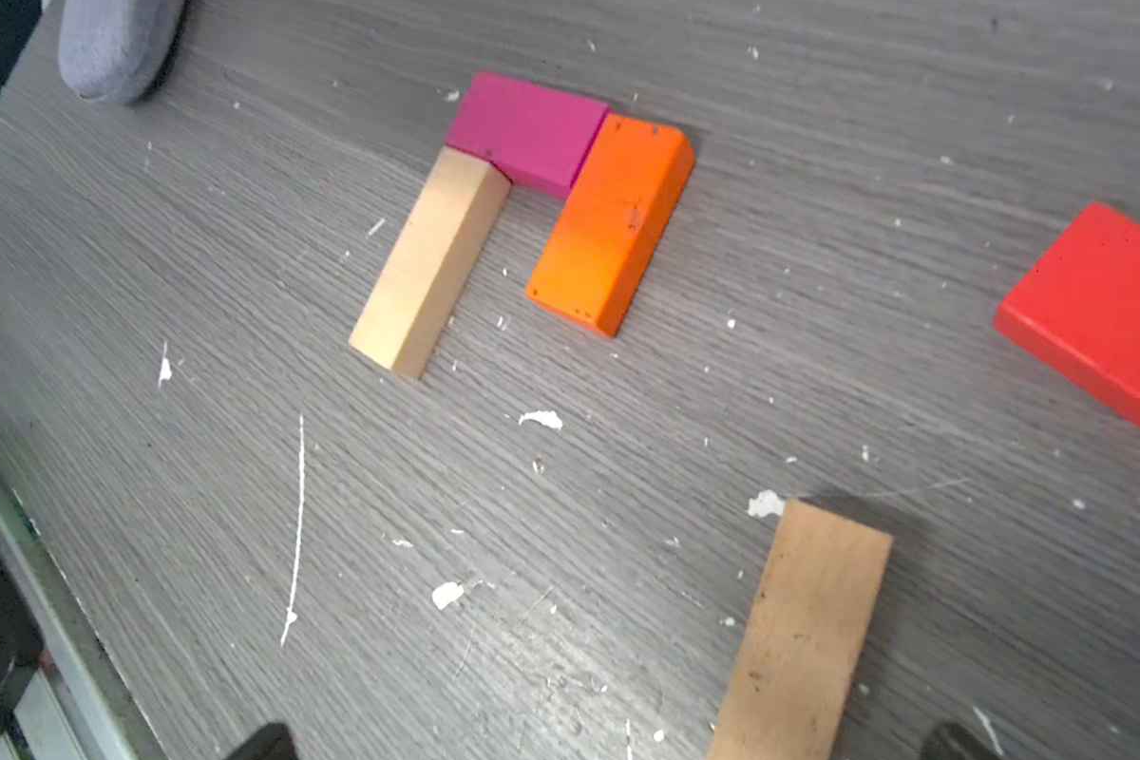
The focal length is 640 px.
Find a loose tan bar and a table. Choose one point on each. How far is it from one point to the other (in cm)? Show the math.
Loose tan bar: pixel (794, 694), depth ~ 14.1 cm
Table: pixel (1025, 62), depth ~ 16.5 cm
Gap in the image plane ~ 15.7 cm
Depth gap = 16.5 - 14.1 = 2.4 cm
Total distance = sqrt(gap in the image plane**2 + depth gap**2) = sqrt(15.7**2 + 2.4**2) = 15.9 cm
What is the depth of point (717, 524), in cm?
17.2
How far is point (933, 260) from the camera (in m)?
0.164
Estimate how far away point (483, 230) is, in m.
0.223
